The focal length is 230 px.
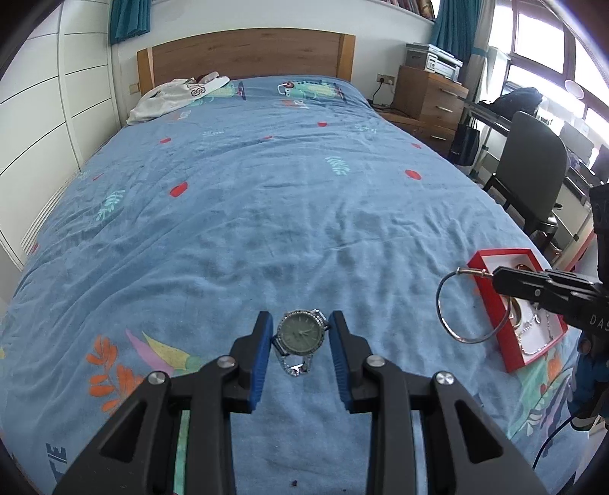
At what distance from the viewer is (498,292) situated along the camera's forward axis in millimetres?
124

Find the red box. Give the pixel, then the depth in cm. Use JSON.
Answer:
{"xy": [491, 301], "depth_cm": 26.3}

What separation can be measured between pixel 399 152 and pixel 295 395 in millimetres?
701

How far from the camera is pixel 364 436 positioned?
0.176 metres

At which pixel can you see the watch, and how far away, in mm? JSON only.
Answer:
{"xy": [300, 334], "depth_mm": 110}

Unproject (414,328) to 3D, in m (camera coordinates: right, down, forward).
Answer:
(0.137, 0.087, 0.251)

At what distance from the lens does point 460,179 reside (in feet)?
1.831

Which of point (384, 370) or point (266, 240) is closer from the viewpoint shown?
point (384, 370)

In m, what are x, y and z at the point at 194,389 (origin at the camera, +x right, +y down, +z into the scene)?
(-0.035, 0.043, 0.062)

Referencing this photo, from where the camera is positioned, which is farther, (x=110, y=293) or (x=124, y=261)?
(x=124, y=261)

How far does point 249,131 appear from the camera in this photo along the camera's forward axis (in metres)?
0.633

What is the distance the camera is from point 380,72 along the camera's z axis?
139.4 cm

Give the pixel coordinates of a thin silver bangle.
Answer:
(471, 307)

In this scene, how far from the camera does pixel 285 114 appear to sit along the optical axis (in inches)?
31.30

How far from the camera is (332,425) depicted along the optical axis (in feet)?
0.609

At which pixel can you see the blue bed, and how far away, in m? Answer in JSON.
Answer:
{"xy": [265, 213], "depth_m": 0.364}

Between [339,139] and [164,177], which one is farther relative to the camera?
[339,139]

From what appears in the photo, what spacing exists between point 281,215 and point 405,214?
226mm

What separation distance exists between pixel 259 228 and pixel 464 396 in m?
0.325

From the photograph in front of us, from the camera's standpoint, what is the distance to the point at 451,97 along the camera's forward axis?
48.36 inches

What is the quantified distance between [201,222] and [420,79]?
1.862m
